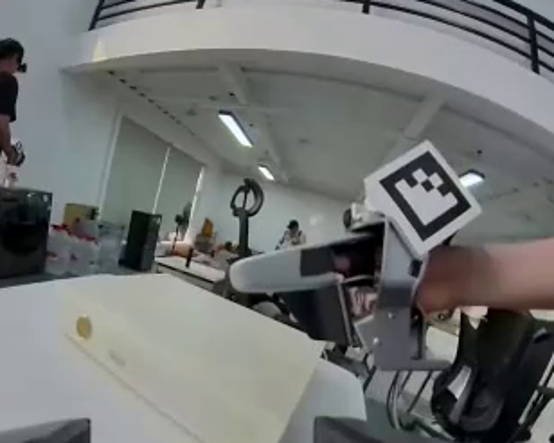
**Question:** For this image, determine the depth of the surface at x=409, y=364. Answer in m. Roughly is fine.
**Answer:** roughly 0.2 meters

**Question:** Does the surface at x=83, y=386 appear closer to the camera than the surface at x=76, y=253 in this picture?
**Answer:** yes

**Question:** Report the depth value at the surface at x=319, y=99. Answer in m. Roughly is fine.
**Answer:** roughly 3.2 meters

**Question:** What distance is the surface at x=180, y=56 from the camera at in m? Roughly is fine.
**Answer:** roughly 2.3 meters

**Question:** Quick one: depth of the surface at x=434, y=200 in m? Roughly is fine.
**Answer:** roughly 0.2 meters

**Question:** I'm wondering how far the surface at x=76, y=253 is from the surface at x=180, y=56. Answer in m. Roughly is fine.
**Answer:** roughly 2.3 meters

